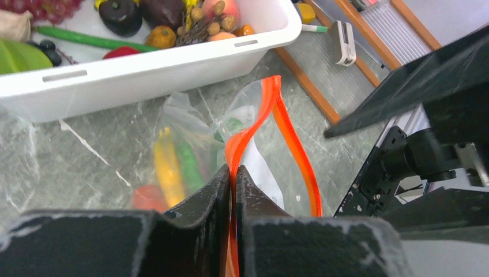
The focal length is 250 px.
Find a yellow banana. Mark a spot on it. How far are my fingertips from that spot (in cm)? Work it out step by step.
Where the fingertips would meet: pixel (233, 169), depth ≈ 14.9 cm
Yellow banana: pixel (167, 167), depth ≈ 37.8 cm
Forward = object depth − fingertip depth = 37.8 − 14.9 = 22.9 cm
Right of the fingertips ≈ -11.0 cm
Down from the fingertips ≈ 2.5 cm
Straight-line distance = √(forward² + right² + down²) = √(22.9² + (-11.0)² + 2.5²) = 25.5 cm
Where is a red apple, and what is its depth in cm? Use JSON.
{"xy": [233, 11], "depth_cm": 44.6}
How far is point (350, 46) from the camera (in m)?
0.543
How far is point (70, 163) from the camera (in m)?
0.347
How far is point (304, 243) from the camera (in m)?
0.032
